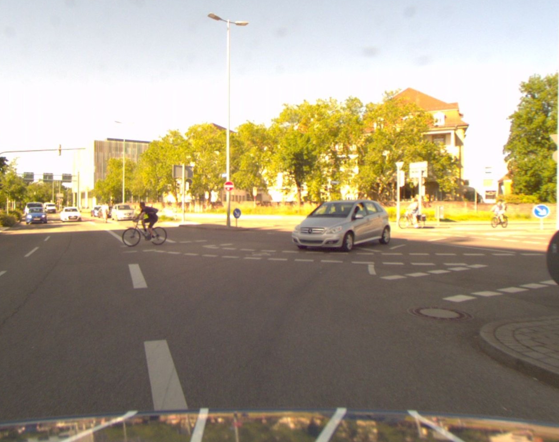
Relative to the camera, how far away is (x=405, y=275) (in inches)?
387

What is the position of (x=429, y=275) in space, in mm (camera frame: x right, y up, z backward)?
(3177, -1193, -9855)

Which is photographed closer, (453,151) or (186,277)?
(186,277)

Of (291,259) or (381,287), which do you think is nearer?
(381,287)

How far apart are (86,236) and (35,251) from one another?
258 inches

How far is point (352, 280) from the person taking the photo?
9.04 metres

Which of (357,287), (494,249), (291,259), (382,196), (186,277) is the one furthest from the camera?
(382,196)

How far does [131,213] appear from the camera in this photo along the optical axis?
3623cm

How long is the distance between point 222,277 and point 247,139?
64.9m

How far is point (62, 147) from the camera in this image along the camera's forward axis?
86.0 ft

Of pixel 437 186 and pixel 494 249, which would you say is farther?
pixel 437 186

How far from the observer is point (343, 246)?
13.1 meters

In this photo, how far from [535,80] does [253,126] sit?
45.0 metres

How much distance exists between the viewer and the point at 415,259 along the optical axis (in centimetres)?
1227

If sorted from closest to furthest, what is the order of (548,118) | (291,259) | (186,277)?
(186,277) → (291,259) → (548,118)

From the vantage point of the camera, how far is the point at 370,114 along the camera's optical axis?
66.7 m

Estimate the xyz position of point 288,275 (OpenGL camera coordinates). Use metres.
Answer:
(0.10, -1.22, -9.49)

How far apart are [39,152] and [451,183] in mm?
55490

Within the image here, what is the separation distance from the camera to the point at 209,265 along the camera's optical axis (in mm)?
10712

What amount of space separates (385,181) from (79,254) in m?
67.7

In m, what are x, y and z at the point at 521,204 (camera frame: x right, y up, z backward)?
(31.97, 2.43, -62.73)

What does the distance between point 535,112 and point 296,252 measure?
68766 millimetres

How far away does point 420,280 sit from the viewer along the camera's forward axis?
921 centimetres
